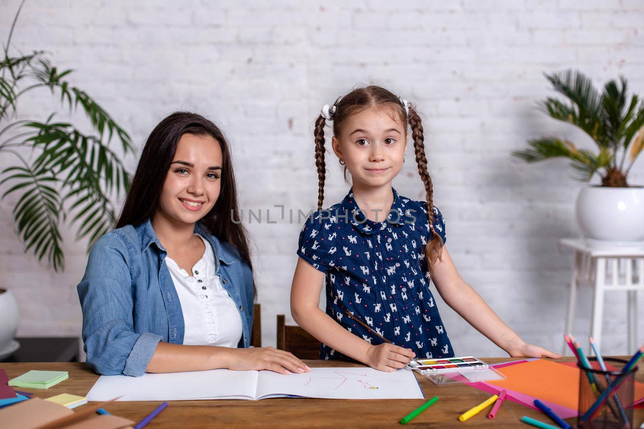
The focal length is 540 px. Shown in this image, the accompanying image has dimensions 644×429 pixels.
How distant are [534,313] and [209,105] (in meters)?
1.77

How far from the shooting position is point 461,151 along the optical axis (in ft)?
8.11

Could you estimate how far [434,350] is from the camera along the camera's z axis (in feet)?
4.55

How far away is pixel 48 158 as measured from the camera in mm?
2346

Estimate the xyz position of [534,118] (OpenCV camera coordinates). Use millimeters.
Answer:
(954, -434, 2449)

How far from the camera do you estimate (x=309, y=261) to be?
1266 millimetres

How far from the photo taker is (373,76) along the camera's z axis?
243cm

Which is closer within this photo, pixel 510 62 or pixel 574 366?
pixel 574 366

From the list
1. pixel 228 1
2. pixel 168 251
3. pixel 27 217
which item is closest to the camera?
pixel 168 251

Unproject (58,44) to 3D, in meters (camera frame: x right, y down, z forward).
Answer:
(-1.14, -0.73, 2.36)

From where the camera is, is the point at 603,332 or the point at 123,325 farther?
the point at 603,332

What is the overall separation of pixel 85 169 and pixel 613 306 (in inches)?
94.0

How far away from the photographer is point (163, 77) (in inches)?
94.0

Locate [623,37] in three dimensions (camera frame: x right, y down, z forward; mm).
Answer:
(1344, -791, 2428)

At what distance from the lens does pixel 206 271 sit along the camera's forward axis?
1442 mm

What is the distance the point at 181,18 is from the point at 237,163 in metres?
0.67

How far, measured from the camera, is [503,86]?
8.03 feet

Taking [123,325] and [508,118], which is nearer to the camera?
[123,325]

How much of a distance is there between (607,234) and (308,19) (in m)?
1.51

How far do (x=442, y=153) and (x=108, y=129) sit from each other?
150 centimetres

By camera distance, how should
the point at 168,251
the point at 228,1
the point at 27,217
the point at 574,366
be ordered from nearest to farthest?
the point at 574,366
the point at 168,251
the point at 27,217
the point at 228,1

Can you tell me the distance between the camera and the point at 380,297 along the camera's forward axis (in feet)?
4.29

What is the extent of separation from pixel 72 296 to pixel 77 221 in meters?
0.35
